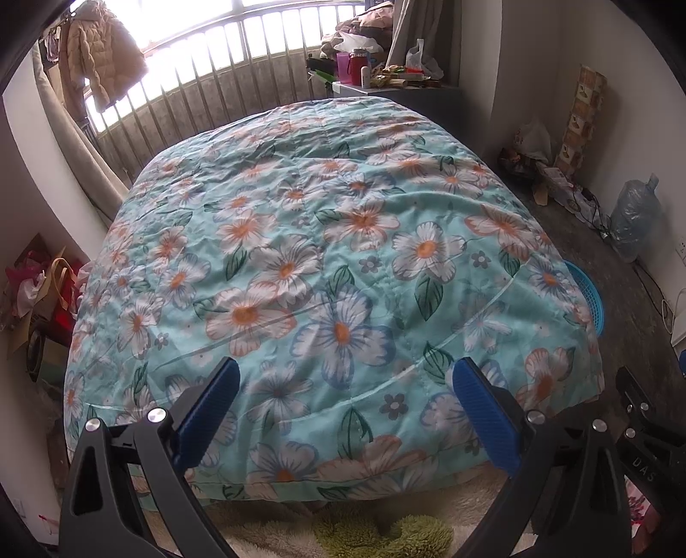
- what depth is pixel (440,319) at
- Approximately 19.0 cm.
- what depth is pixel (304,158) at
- Approximately 33.6 cm.
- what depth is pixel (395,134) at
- Approximately 33.8 cm.
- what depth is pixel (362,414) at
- Approximately 15.6 cm.
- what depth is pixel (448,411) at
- Approximately 15.3 cm.
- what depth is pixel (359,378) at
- Approximately 16.9 cm.
